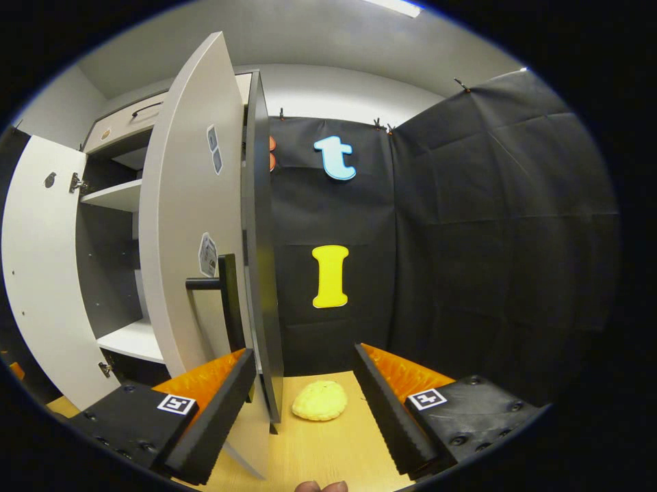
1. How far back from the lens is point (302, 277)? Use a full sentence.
Point (302, 277) has a depth from the camera of 91.2 cm.
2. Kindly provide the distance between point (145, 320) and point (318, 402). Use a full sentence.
A string stretched from point (145, 320) to point (318, 402) would measure 65.2 cm.
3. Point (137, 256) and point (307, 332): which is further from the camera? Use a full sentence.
In this photo, of point (137, 256) and point (307, 332), the more distant one is point (307, 332).
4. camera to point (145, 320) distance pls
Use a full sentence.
The distance between the lens and point (145, 320) is 52.1 cm.
